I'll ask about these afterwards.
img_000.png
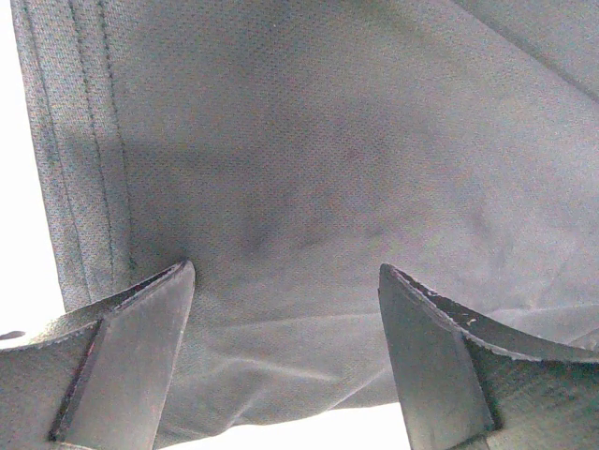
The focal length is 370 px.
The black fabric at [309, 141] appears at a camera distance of 13 centimeters.
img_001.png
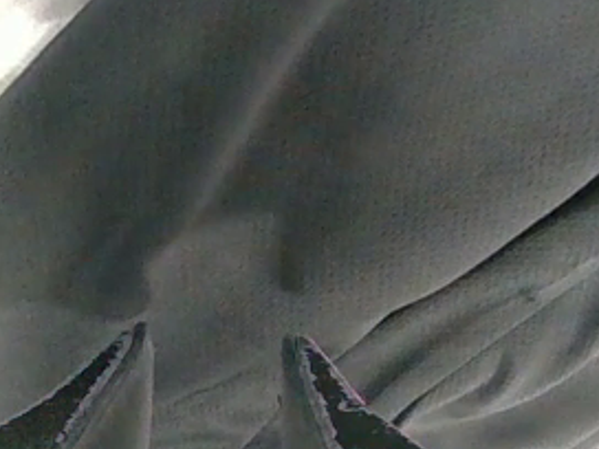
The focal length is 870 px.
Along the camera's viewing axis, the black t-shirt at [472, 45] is 13 centimeters out.
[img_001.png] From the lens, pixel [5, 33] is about 11 centimeters away.
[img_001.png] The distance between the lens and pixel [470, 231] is 15 centimeters.
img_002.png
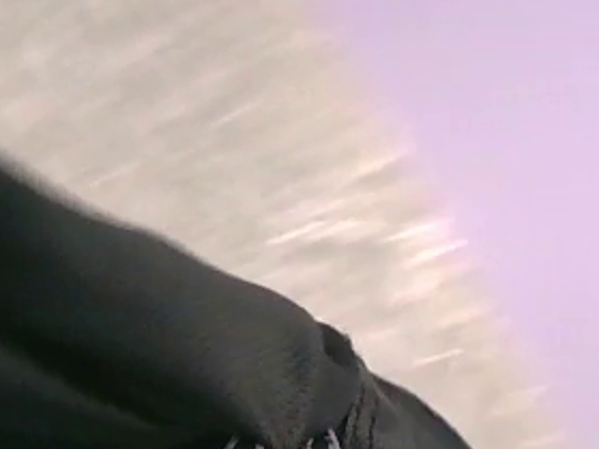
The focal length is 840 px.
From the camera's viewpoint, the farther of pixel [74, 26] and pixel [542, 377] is pixel [542, 377].
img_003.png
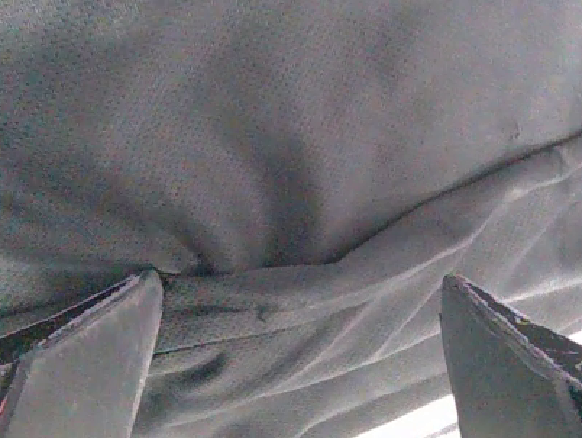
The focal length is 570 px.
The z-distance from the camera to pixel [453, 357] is 13 centimeters.
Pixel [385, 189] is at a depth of 16 centimeters.
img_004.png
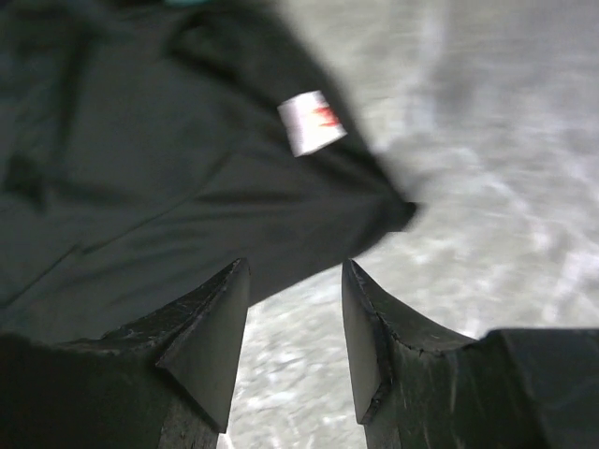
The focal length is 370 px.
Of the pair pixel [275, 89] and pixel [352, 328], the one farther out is pixel [275, 89].
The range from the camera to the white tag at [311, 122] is 22 centimeters.
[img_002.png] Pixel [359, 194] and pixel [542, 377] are 28 centimeters apart.
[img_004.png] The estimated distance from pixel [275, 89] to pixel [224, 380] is 16 centimeters.
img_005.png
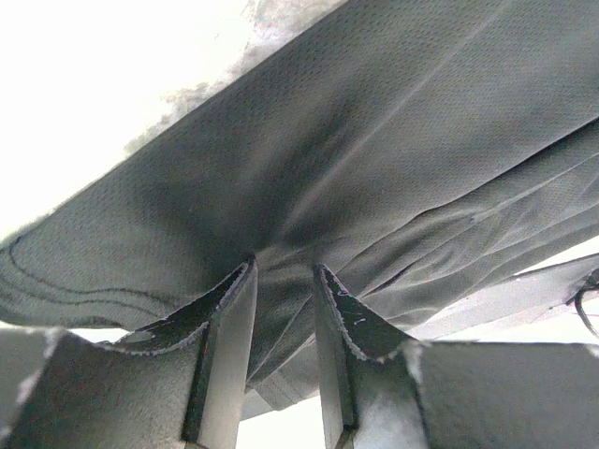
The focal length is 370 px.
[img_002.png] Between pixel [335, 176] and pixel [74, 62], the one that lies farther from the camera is pixel [335, 176].
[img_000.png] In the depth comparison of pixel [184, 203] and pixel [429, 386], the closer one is pixel [429, 386].
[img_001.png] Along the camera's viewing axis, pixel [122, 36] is 11 centimeters out.
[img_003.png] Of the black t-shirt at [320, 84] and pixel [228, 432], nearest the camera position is the black t-shirt at [320, 84].
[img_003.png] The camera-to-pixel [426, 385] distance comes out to 25 centimeters.
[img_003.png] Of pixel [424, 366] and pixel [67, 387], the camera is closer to pixel [67, 387].
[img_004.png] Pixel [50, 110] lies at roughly 25 centimeters from the camera.
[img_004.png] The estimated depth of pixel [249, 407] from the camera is 34 centimeters.
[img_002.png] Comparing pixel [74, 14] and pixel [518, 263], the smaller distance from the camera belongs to pixel [74, 14].
